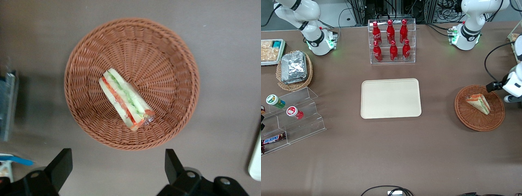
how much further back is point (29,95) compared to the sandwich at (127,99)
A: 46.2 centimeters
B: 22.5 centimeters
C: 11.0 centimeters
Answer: C
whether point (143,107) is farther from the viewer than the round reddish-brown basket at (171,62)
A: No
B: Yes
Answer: A
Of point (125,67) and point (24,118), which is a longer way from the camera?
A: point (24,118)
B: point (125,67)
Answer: A
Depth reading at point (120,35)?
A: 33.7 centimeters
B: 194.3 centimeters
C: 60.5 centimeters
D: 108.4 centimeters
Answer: A
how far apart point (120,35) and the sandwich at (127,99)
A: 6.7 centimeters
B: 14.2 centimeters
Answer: B
